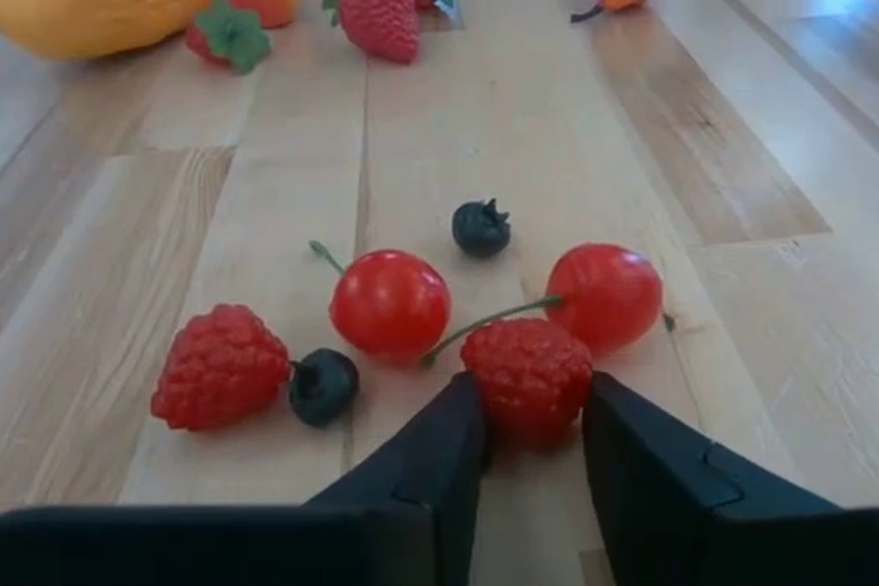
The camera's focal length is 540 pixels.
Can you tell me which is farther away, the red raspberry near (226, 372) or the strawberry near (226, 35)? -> It would be the strawberry.
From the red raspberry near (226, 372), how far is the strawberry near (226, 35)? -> Just about 17.3 centimeters.
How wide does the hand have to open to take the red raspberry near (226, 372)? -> Just about 2.6 centimeters.
